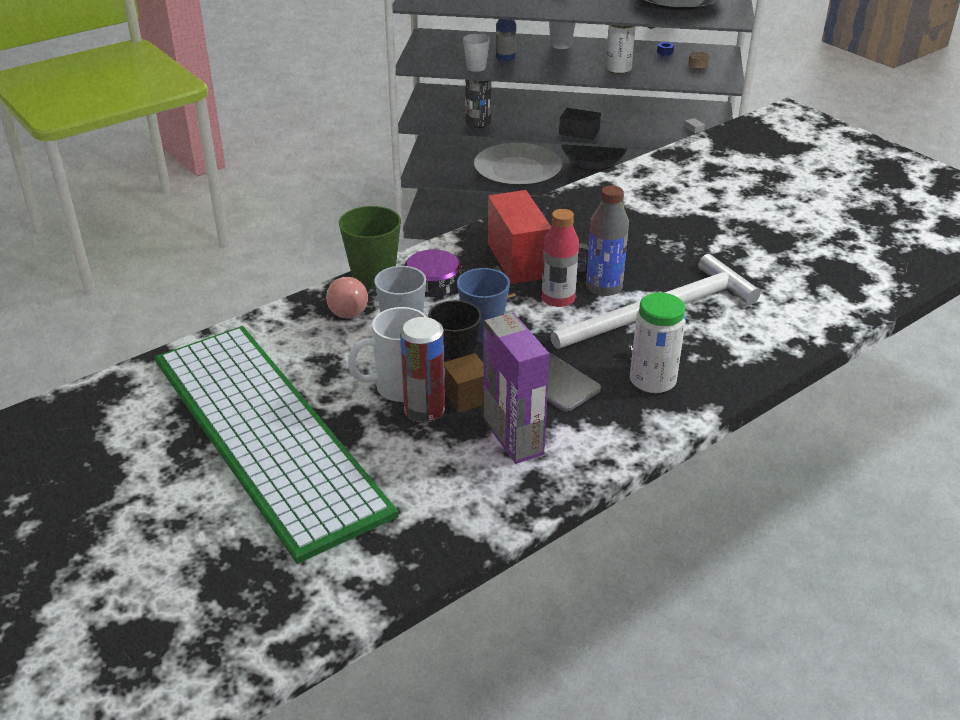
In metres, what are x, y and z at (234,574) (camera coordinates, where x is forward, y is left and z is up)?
(1.185, 0.269, -0.235)

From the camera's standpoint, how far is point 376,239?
155.9 centimetres

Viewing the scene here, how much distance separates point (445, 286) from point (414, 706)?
72.6 cm

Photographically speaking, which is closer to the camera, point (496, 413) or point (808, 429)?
point (496, 413)

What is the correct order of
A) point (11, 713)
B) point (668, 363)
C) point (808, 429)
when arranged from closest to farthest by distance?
point (11, 713), point (668, 363), point (808, 429)

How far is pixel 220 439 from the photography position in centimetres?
133.8

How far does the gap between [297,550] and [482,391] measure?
1.100ft

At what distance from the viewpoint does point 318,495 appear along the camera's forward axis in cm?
125.8

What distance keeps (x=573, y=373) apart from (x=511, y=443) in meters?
0.18

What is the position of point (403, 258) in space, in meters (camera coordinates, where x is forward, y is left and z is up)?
(1.693, 0.120, 0.159)

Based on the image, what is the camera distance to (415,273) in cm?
148.6

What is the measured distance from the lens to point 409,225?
9.979 ft

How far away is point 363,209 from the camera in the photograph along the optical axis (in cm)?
162.4

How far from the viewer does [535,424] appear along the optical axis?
1299 mm

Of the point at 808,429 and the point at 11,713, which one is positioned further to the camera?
the point at 808,429

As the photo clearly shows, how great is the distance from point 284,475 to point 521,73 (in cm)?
169.2

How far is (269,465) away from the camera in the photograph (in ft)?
4.26
